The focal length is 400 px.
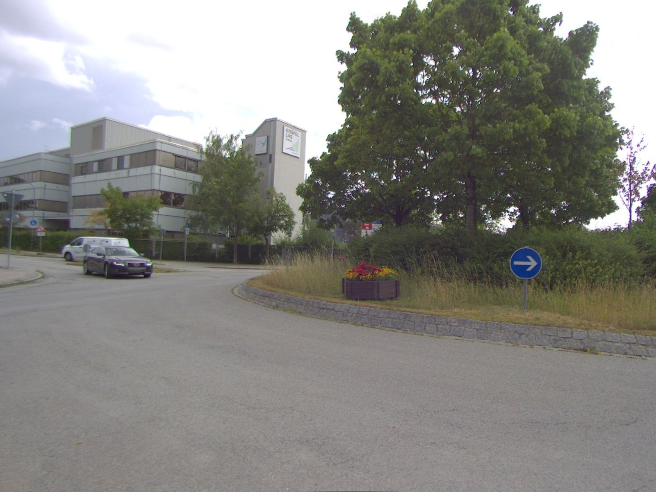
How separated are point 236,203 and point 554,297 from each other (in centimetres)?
2795

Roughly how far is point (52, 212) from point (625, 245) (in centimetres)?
7343

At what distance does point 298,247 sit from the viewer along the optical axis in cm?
3623

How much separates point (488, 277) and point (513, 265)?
2.48 metres

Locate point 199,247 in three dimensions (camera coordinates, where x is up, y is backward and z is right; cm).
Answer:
(-12, -3649, -1128)

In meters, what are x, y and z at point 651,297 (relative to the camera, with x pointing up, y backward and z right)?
(-0.97, -7.45, 6.30)

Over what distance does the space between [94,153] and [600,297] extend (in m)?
60.9

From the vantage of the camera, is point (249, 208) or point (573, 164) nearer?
point (573, 164)

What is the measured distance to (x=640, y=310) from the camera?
22.8 ft

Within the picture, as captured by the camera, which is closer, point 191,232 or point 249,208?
point 249,208

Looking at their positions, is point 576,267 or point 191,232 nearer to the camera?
point 576,267

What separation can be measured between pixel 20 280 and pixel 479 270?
48.1ft

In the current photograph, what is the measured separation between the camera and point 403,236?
12306 mm

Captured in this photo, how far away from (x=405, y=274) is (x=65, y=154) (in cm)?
7502

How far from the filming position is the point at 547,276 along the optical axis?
9.58m

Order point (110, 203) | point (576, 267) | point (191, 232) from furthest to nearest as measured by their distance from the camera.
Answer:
point (191, 232) > point (110, 203) > point (576, 267)

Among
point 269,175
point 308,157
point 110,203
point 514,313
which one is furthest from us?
point 269,175

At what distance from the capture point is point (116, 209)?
37.5 metres

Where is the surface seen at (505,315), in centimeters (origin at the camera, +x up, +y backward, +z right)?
(-115, -675, 307)

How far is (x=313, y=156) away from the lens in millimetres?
17169

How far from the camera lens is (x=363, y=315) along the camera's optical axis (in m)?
7.63

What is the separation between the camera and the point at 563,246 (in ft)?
32.0

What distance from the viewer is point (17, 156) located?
7165 cm
